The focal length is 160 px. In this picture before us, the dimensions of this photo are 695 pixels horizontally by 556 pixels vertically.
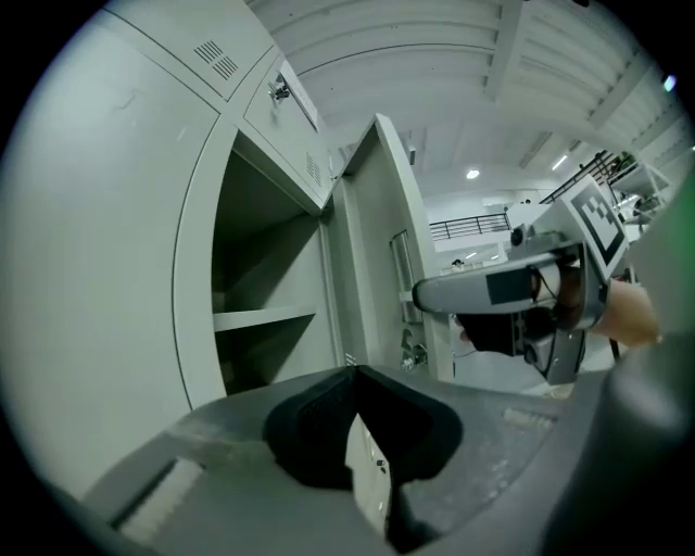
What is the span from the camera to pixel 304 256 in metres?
0.390

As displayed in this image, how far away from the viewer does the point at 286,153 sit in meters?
0.229

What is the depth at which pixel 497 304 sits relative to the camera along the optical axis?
74 mm

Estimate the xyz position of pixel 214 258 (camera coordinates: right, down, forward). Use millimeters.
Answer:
(-468, -78, 462)

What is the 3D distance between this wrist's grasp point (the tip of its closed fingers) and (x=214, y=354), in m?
0.112

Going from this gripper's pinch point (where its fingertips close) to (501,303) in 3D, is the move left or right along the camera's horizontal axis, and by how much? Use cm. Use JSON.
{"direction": "right", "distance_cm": 7.6}

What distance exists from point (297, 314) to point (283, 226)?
0.257 meters

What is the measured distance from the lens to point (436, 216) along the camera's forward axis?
5554mm

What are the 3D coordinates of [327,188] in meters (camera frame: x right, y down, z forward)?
(-0.067, -0.256, 0.411)

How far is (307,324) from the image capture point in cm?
37.3

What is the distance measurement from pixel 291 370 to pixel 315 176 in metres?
0.484

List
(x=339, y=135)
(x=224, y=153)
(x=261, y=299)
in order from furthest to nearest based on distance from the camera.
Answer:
(x=339, y=135) → (x=261, y=299) → (x=224, y=153)

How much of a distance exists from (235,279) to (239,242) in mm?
123

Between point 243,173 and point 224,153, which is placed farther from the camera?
point 243,173

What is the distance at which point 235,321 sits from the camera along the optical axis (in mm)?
164

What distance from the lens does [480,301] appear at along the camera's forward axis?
0.256 feet

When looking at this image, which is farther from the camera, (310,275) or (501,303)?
(310,275)

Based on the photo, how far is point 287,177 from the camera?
0.232 m

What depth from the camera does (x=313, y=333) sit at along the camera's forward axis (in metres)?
0.367

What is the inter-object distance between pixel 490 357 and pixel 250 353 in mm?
2250

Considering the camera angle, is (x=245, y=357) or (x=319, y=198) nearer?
(x=319, y=198)

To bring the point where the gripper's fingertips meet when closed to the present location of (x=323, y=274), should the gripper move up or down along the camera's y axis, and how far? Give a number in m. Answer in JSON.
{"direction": "up", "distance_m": 0.071}

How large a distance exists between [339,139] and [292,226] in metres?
1.496

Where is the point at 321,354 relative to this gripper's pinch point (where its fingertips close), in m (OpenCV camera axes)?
(-0.077, 0.115, 0.248)

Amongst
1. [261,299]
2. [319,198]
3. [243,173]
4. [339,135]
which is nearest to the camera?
[243,173]

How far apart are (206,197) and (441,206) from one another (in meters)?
7.027

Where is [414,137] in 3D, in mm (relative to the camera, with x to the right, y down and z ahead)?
(1715, -3972, 3477)
